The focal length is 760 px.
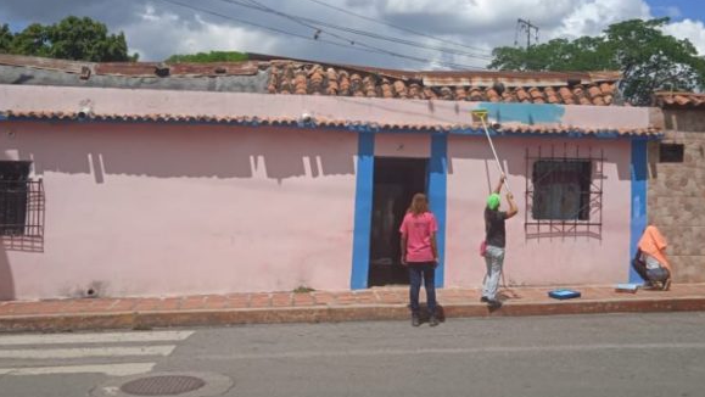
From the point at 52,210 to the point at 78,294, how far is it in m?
1.24

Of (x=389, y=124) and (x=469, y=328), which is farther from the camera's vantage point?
(x=389, y=124)

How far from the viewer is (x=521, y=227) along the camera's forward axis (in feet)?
37.3

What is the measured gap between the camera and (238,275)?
11.0 metres

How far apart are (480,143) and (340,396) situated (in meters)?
6.30

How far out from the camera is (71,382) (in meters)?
6.43

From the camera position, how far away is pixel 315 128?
35.6ft

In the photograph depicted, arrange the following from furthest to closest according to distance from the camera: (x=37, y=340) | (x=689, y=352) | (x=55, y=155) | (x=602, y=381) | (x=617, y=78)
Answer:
1. (x=617, y=78)
2. (x=55, y=155)
3. (x=37, y=340)
4. (x=689, y=352)
5. (x=602, y=381)

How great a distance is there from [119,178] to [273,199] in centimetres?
220

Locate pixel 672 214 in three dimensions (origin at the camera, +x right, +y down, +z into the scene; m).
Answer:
(4.94, 0.25, 11.58)

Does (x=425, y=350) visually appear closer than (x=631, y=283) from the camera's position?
Yes

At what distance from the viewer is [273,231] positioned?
36.3 feet

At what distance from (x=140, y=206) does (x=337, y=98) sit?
3.24m

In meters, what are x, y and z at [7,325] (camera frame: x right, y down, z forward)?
(-4.18, 1.54, 9.27)

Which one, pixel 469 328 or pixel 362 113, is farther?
pixel 362 113

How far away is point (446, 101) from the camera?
1117cm

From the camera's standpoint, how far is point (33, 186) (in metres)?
10.7

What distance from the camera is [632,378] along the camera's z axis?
246 inches

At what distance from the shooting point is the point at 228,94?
10.9 meters

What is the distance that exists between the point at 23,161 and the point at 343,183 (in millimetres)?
4532

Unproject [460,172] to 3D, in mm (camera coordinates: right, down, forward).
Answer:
(1621, -392, 11273)

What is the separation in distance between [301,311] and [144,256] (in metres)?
2.81

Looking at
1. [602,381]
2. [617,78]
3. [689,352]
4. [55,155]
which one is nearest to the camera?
[602,381]
